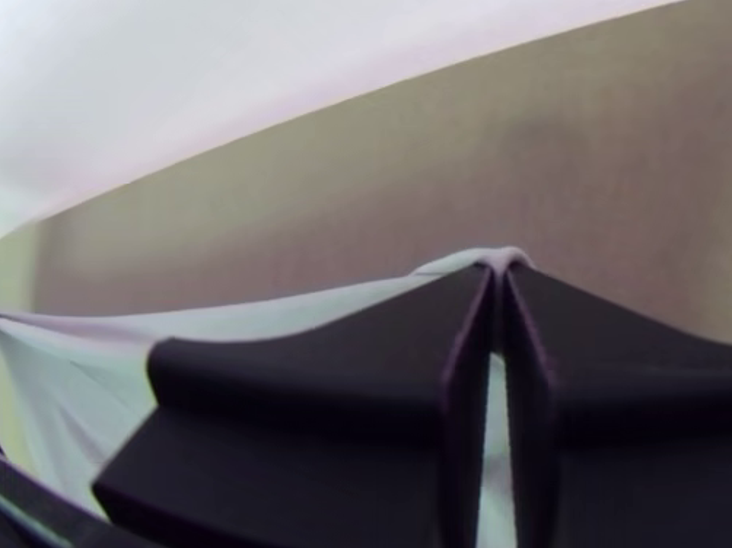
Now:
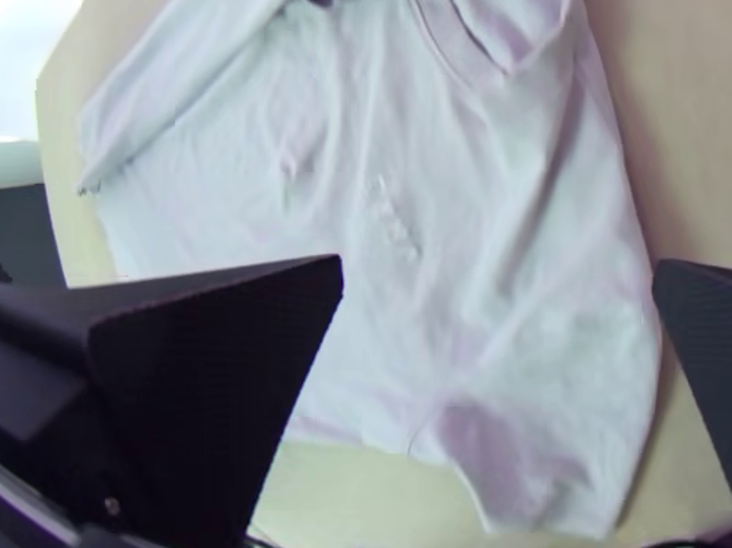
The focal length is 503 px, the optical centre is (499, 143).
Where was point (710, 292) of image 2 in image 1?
on the gripper
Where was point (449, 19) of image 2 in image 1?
out of view
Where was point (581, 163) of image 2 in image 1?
out of view
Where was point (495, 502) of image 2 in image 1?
out of view
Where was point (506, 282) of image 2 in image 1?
out of view
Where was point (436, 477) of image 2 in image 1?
out of view
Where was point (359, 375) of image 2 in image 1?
out of view
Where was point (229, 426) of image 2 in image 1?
on the gripper
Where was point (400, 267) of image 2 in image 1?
out of view
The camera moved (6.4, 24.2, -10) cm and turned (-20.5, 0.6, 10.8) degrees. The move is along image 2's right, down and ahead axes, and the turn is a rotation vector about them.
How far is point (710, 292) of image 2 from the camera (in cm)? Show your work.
In image 1: it moves with the camera, so can't triangulate
Depth ≈ 8.2 cm
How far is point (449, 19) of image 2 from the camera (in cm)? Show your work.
In image 1: out of view, so can't triangulate
Depth ≈ 27.6 cm
